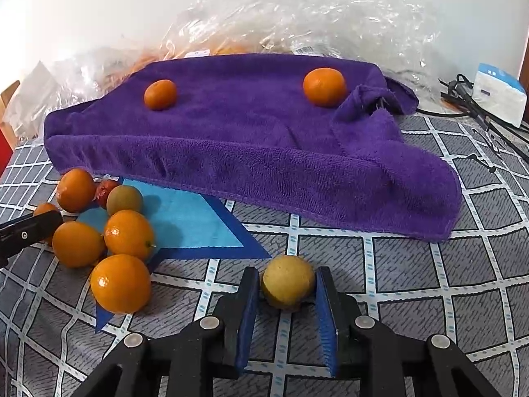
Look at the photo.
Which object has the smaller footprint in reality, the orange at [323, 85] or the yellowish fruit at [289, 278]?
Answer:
the yellowish fruit
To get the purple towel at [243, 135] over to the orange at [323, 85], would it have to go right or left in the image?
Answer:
right
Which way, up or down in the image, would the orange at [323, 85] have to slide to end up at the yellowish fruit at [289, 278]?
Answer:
down
